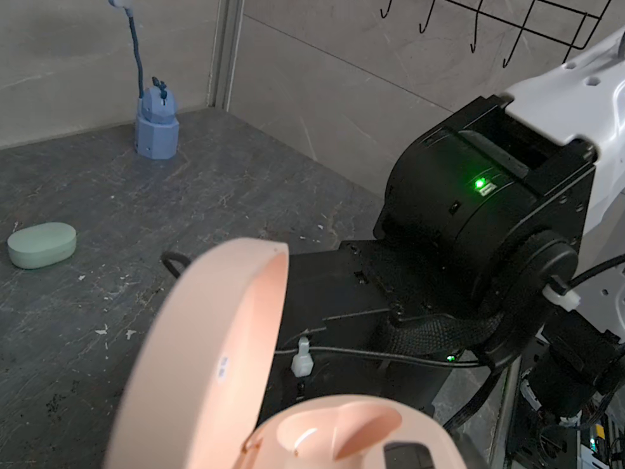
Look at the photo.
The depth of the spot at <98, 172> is 63 cm.
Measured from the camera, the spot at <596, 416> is 46 cm away.
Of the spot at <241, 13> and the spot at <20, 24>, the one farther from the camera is the spot at <241, 13>.
